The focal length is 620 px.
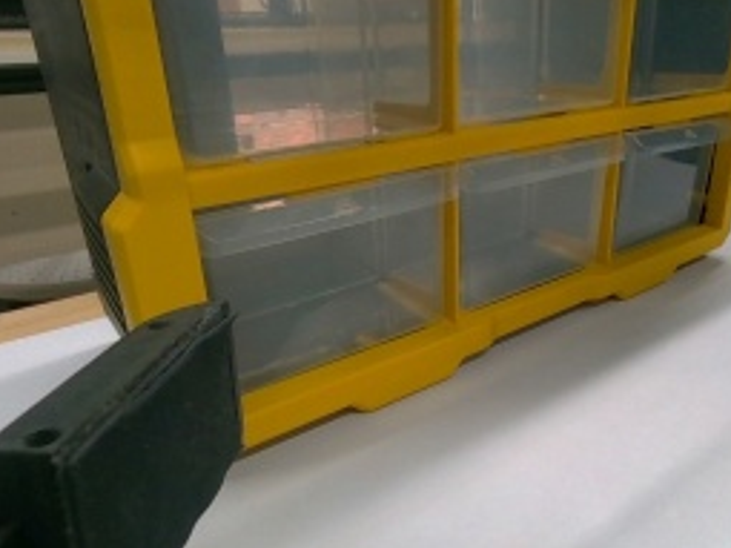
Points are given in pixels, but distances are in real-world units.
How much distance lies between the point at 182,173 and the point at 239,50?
1.84 inches

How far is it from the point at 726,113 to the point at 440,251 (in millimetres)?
241

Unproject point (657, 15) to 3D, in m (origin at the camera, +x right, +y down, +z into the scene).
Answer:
(0.164, -0.146, 0.331)

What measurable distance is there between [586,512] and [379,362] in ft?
0.361

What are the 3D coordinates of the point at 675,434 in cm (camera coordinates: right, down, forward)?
(13.6, 7.1, 25.5)

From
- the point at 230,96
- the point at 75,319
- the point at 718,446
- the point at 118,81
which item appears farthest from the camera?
the point at 75,319

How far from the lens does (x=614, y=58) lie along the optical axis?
0.321 meters

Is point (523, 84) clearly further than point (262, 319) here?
Yes

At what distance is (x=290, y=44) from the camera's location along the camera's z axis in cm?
22.9

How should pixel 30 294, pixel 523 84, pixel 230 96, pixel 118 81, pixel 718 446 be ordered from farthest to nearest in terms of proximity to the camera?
pixel 30 294 > pixel 523 84 > pixel 718 446 > pixel 230 96 > pixel 118 81

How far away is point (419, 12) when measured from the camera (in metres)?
0.254

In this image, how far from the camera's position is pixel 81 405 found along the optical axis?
71 mm

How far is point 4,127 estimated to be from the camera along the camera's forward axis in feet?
4.150

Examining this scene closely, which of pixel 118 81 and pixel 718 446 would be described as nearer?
pixel 118 81

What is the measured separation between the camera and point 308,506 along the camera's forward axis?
23.8cm

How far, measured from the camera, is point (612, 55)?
0.320 meters

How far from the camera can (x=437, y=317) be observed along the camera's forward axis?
12.21 inches

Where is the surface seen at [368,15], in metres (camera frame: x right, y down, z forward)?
(0.002, -0.098, 0.241)

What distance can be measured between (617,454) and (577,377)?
2.38 inches

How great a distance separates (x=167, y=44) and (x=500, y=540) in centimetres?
19.8

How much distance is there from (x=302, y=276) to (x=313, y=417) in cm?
6.0

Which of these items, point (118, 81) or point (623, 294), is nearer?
point (118, 81)

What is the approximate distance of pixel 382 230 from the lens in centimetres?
27.9
